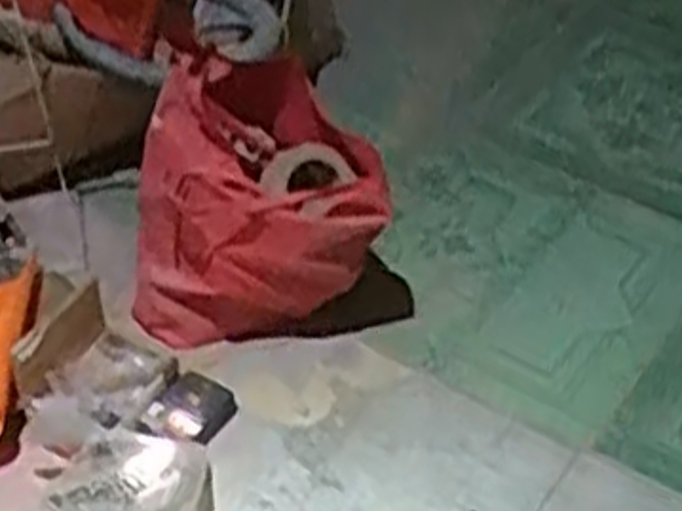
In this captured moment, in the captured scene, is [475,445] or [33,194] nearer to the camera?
[475,445]

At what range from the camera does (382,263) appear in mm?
1455

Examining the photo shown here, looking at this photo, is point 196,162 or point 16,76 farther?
point 16,76

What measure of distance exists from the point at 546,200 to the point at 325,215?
0.40 m

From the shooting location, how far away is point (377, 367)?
1344 millimetres

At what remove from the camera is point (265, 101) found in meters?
1.25

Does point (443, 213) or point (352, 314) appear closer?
point (352, 314)

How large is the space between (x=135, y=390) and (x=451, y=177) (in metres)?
0.50

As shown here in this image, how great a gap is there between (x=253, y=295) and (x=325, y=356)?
10.8cm

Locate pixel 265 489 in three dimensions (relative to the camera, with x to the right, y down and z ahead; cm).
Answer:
(-7.5, 23.2, 123.5)

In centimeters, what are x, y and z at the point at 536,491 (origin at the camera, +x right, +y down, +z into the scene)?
(19.6, 23.6, 122.8)

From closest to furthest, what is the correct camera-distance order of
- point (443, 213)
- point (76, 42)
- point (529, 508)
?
1. point (529, 508)
2. point (76, 42)
3. point (443, 213)

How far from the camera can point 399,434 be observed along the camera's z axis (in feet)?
4.17

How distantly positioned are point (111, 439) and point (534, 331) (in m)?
0.46

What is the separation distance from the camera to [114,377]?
4.183 ft

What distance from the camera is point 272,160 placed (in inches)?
50.01

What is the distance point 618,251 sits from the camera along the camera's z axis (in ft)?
4.63

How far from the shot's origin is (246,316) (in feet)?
4.33

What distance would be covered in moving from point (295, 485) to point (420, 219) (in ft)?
1.45

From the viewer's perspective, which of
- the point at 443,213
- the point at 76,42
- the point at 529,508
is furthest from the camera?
the point at 443,213

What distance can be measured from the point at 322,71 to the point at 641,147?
1.604ft

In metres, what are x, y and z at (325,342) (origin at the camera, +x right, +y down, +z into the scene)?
(-0.016, 0.095, 1.342)

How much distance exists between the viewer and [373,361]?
4.421 feet
